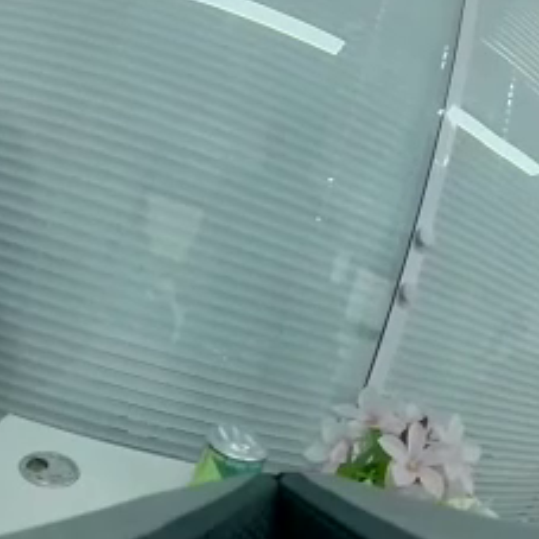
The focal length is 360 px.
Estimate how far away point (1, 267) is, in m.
0.434
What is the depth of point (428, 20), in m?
0.548
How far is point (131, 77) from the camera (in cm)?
44.7
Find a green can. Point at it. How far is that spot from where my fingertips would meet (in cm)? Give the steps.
Where the fingertips would meet: at (306, 469), depth ≈ 11.0 cm
Green can: at (229, 452), depth ≈ 31.5 cm
Forward = object depth − fingertip depth = 31.5 − 11.0 = 20.5 cm
Right of the fingertips ≈ -5.7 cm
Down from the fingertips ≈ 8.3 cm
Total distance = √(forward² + right² + down²) = √(20.5² + (-5.7)² + 8.3²) = 22.8 cm
